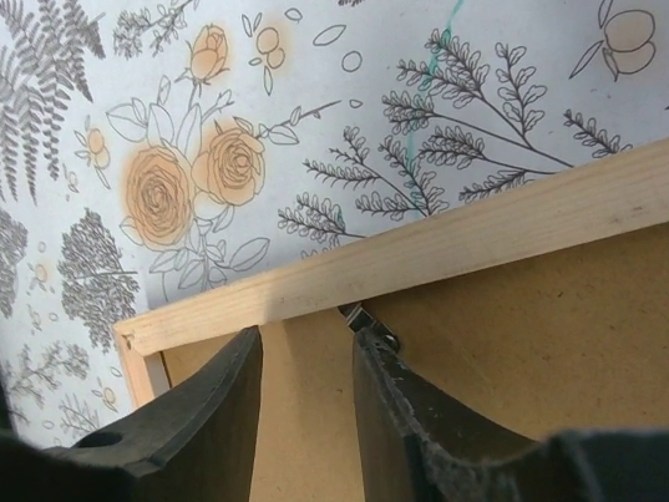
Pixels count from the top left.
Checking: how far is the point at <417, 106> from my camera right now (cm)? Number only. 14.8
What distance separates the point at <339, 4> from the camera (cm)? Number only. 15.7
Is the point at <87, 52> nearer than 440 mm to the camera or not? Yep
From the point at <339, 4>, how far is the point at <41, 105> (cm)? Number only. 16.1
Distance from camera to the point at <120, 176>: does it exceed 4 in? Yep
